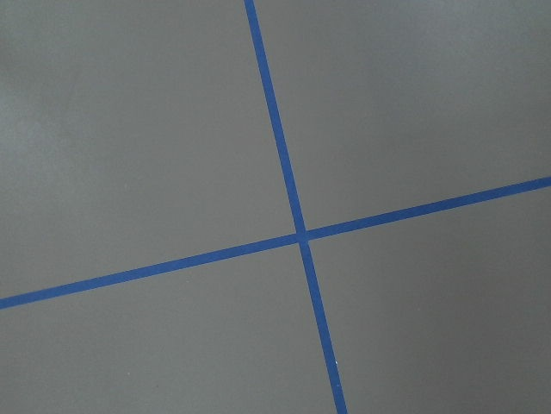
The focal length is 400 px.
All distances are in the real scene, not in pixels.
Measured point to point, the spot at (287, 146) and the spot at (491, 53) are 24.4cm apart.
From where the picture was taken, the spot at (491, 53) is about 43.2cm away.
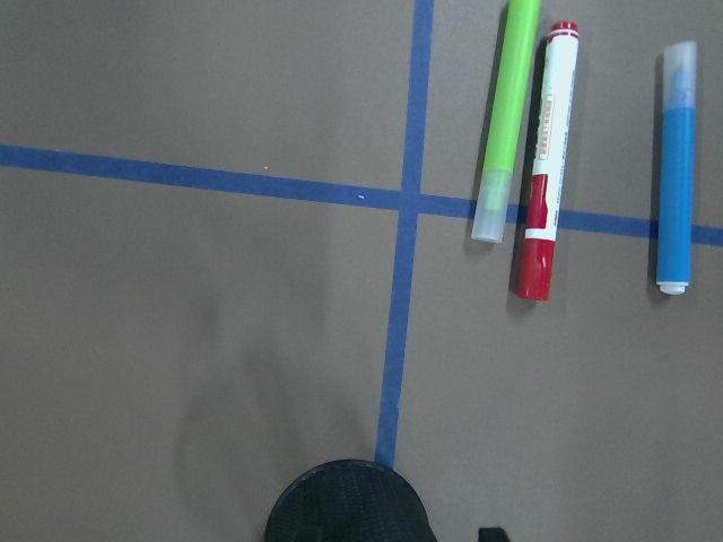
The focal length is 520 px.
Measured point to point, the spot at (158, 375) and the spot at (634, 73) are 29.6cm apart.
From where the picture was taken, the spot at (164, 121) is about 25.7cm away.
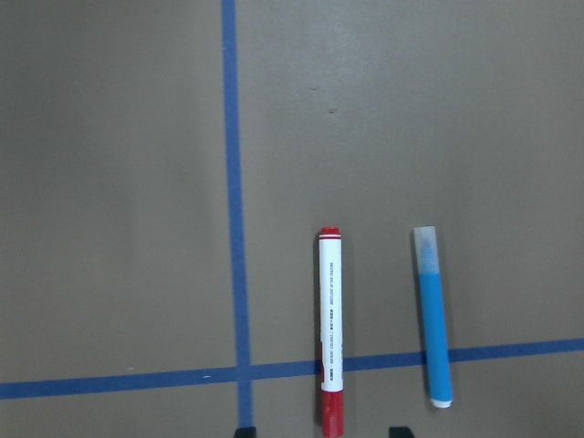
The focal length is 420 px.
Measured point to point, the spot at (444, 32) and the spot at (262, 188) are 19.9cm apart.
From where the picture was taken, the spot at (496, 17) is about 35.5cm away.
